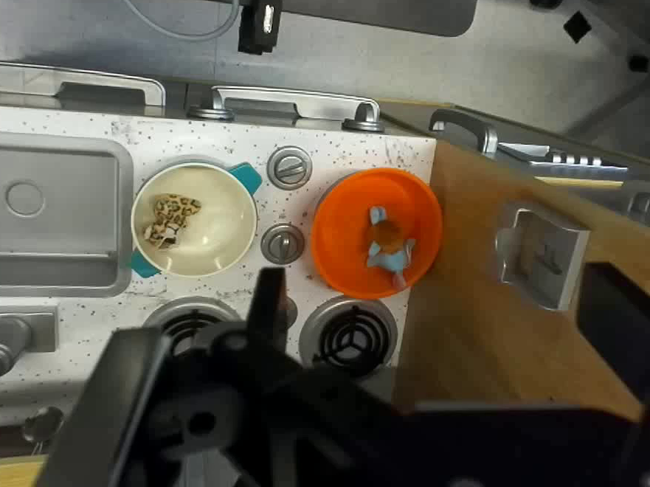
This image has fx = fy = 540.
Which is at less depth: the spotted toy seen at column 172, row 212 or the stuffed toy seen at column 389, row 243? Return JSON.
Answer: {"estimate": "spotted toy"}
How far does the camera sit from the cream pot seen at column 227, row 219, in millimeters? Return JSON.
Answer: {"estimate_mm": 595}
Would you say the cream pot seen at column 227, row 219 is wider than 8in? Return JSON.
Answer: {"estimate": false}
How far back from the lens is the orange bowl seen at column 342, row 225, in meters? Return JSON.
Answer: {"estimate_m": 0.644}
